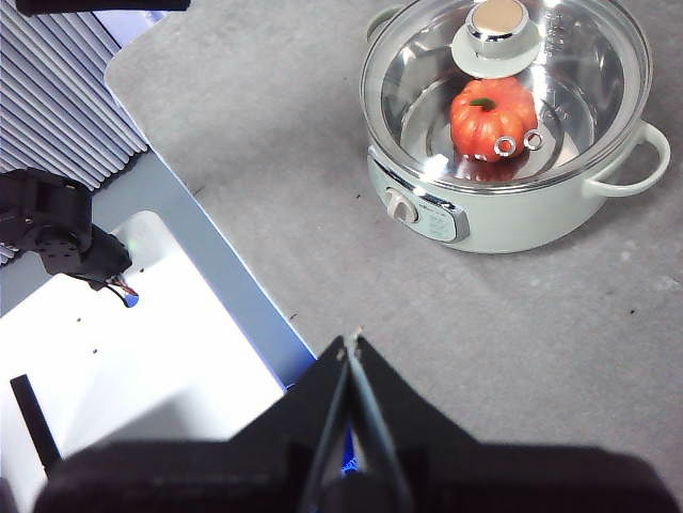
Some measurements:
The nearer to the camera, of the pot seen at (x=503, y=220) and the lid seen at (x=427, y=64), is the pot.
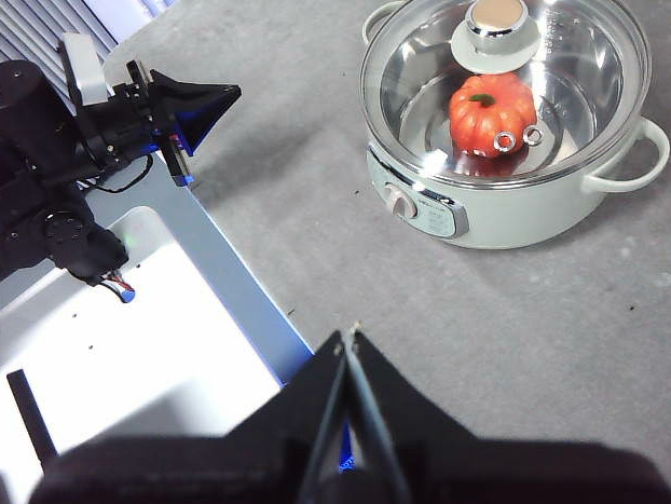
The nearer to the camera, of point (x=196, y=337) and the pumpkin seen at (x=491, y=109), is the pumpkin seen at (x=491, y=109).
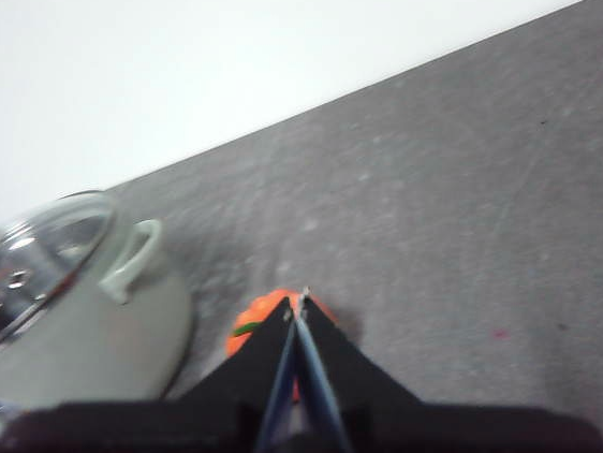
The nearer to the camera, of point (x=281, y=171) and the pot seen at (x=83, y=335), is the pot seen at (x=83, y=335).
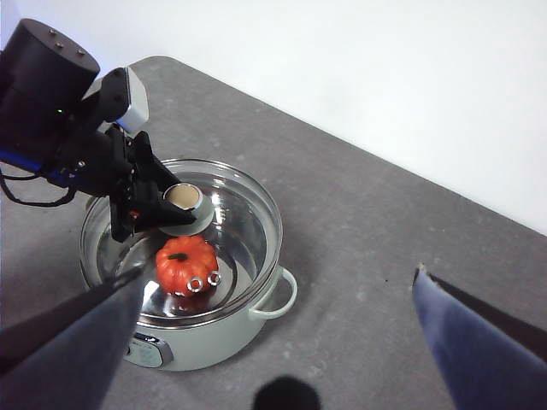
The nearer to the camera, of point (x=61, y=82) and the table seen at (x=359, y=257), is point (x=61, y=82).
